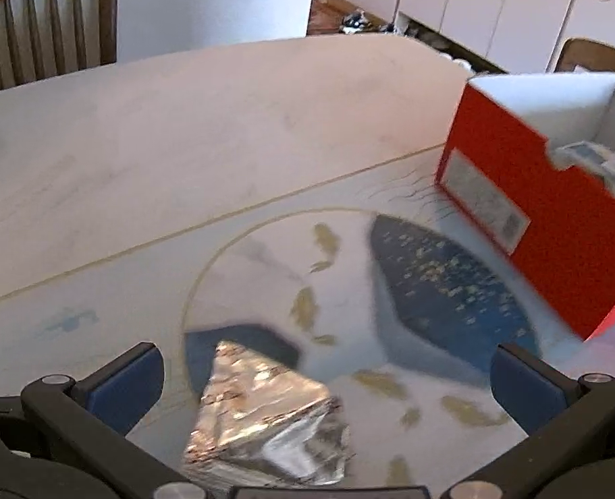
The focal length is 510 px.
Prompt: How far does the spot at pixel (358, 399) lie from the point of view of this shot?
Response: 0.29 m

Prompt: How far does the spot at pixel (347, 242) lie from the point of view of this shot?
Response: 0.39 m

Prompt: How far does the spot at pixel (461, 78) lie from the point of view of this shot?
Response: 0.65 m

Prompt: How far does the spot at pixel (409, 361) lie from the point of view of this shot?
Response: 0.32 m

Prompt: How far does the spot at pixel (43, 208) lie from the point of view of this shot?
Response: 0.37 m

Prompt: How far does the spot at pixel (526, 30) lie from the point of view of this shot?
Response: 1.99 m

Prompt: Report the depth value at the spot at pixel (69, 25).
Response: 0.98 m

Prompt: What's the distance between the spot at pixel (43, 208) and the spot at pixel (526, 30)?
Response: 2.23 m

